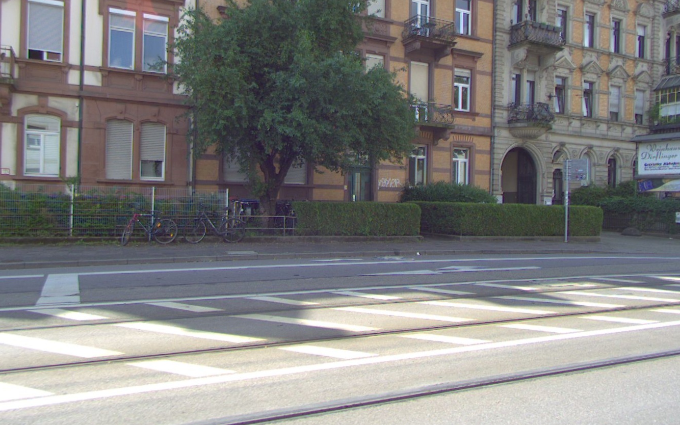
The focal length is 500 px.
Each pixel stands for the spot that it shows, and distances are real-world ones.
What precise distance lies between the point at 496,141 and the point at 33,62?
20573 mm

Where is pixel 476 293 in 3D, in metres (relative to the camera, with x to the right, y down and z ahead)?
(2.14, 1.22, 8.22)

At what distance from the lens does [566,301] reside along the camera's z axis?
7.87 meters

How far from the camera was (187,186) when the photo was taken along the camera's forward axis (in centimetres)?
1839

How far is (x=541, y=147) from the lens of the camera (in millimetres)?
27242

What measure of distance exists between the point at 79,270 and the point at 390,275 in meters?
5.71

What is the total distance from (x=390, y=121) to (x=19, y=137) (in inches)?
478

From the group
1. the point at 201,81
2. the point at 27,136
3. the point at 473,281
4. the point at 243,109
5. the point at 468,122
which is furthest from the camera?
the point at 468,122

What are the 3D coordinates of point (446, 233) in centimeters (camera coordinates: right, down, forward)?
(375, 70, 1832)

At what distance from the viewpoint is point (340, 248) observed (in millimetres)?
13255

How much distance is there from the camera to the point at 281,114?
14.3 m

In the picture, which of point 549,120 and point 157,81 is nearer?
point 157,81

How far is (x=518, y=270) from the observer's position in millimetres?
10837

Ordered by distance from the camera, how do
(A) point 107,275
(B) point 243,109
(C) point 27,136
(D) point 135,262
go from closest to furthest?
1. (A) point 107,275
2. (D) point 135,262
3. (B) point 243,109
4. (C) point 27,136

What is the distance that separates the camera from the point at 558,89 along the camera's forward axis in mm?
28552

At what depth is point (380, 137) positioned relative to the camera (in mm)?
15402

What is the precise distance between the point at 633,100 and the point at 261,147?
1011 inches

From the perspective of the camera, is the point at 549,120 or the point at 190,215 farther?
the point at 549,120

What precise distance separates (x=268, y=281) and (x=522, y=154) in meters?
23.2

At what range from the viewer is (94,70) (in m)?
16.5

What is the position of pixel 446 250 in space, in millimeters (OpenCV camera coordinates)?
(2970, 1017, 14544)

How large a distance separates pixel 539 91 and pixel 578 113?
3092 millimetres
